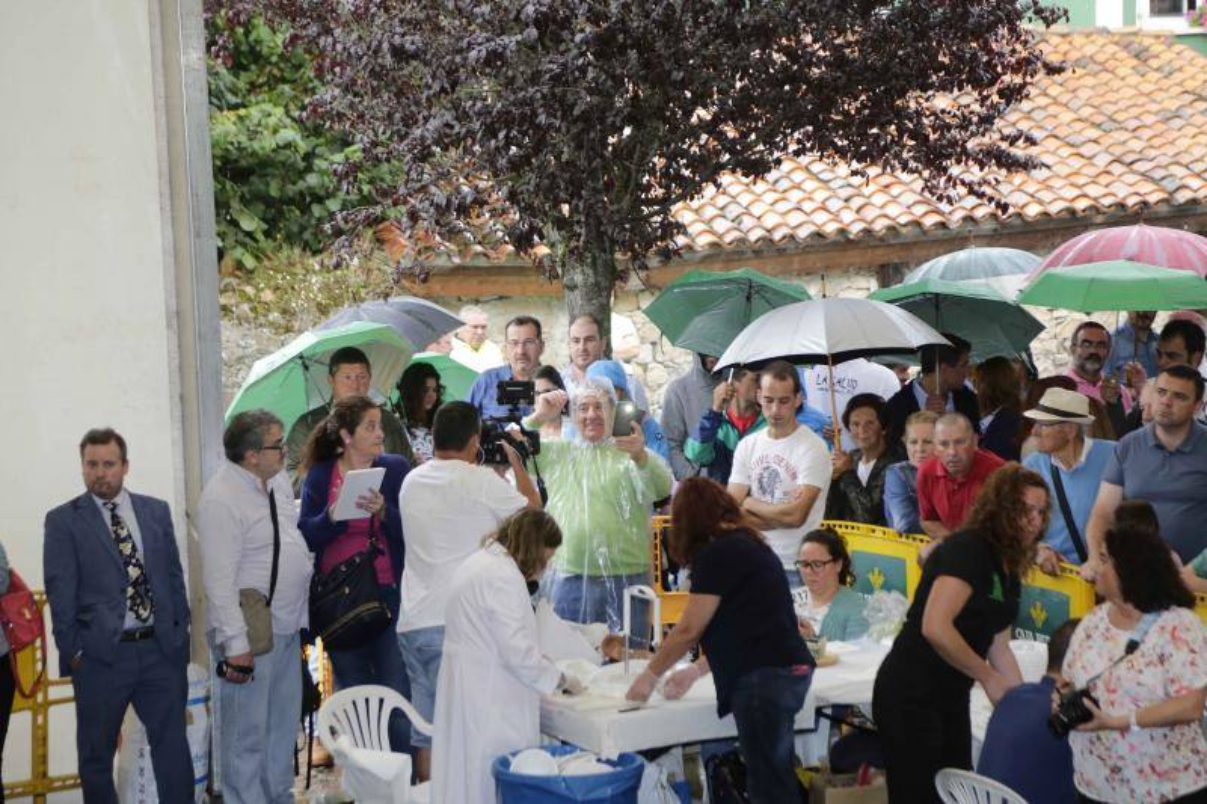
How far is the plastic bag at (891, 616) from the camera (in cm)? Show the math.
Endpoints: (886, 590), (886, 642)
Real size ≈ 24.4 cm
Size in the image = 642 - 590 = 52 px
Focal length ≈ 1620 px
Depth = focal length × real size / size in the image = 1620 × 24.4 / 52 = 760.2 cm
